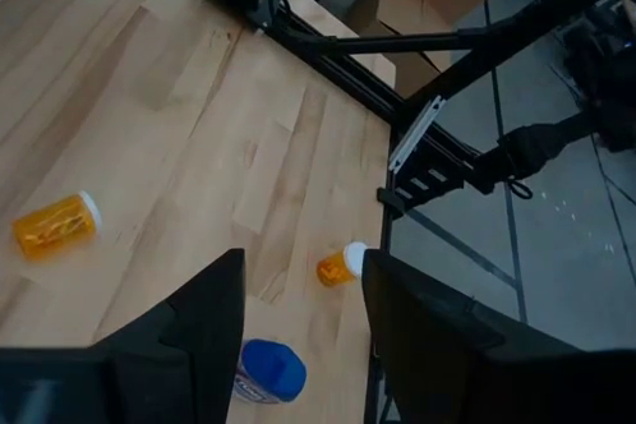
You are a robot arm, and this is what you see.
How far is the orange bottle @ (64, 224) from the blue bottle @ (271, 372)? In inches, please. approximately 9 in
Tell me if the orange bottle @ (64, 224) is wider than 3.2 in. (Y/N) N
